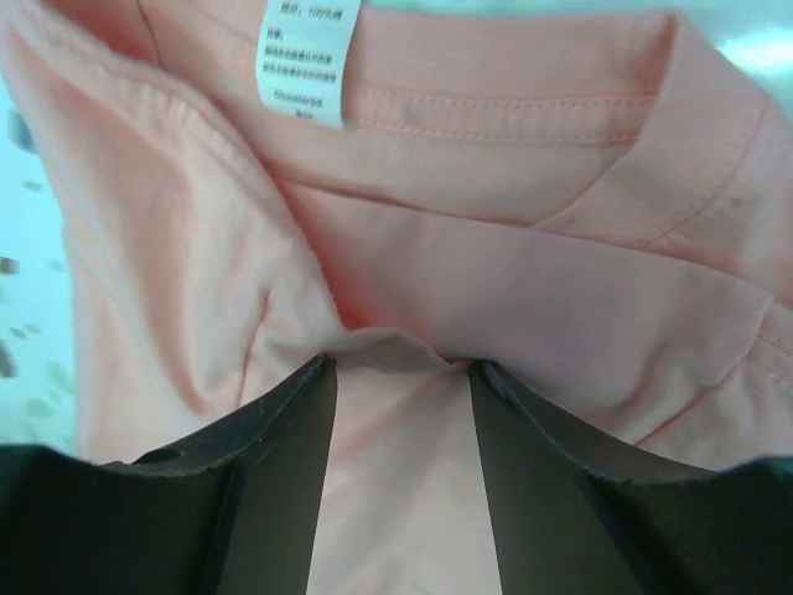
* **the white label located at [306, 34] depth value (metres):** 0.126
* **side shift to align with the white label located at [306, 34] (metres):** 0.025 left
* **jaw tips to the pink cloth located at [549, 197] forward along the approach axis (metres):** 0.023
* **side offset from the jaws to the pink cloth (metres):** 0.039 right
